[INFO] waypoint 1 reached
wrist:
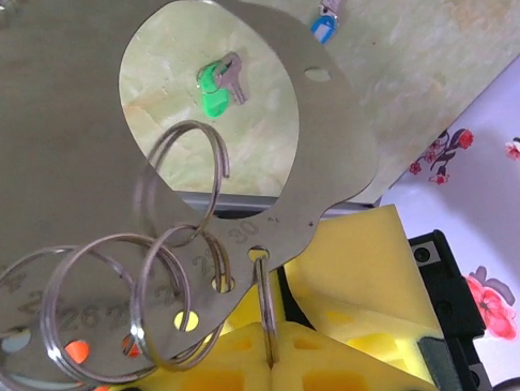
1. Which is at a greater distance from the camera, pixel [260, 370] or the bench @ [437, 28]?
bench @ [437, 28]
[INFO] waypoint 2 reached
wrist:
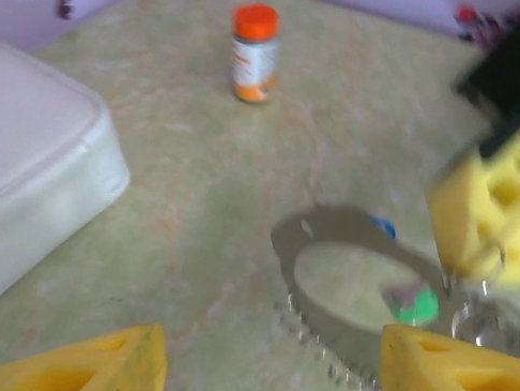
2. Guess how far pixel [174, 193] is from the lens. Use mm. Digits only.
440
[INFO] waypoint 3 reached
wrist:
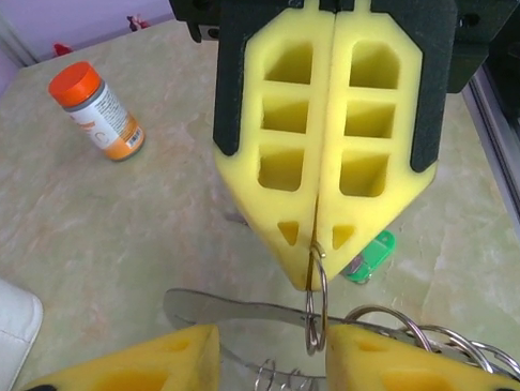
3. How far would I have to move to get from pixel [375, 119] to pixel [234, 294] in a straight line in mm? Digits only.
271
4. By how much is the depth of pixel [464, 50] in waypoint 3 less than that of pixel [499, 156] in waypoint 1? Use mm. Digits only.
532
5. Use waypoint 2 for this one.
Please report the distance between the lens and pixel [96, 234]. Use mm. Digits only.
405
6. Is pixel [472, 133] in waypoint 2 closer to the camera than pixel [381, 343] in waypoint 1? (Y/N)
N
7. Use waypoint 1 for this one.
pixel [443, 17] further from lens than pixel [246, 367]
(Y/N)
Y
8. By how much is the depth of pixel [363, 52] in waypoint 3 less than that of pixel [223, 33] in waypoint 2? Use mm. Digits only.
558
